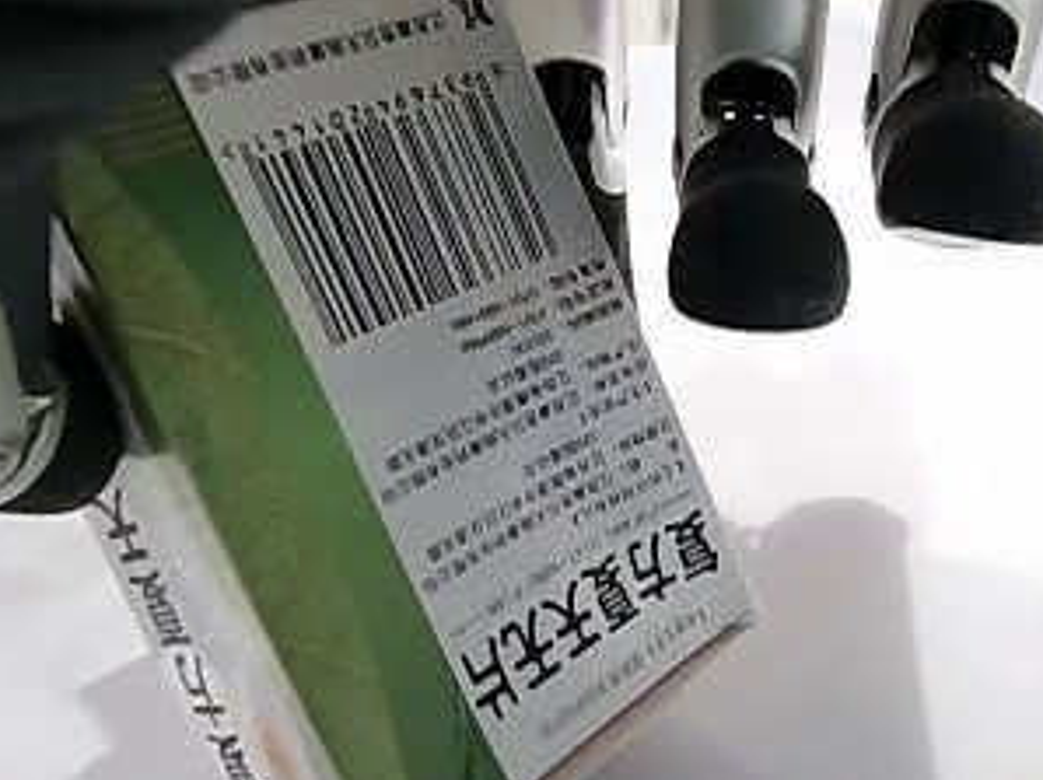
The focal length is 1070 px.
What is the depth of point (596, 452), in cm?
9.0
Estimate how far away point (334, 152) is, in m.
0.082
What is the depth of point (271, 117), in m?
0.080
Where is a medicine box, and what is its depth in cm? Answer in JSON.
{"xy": [390, 414], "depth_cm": 8.1}
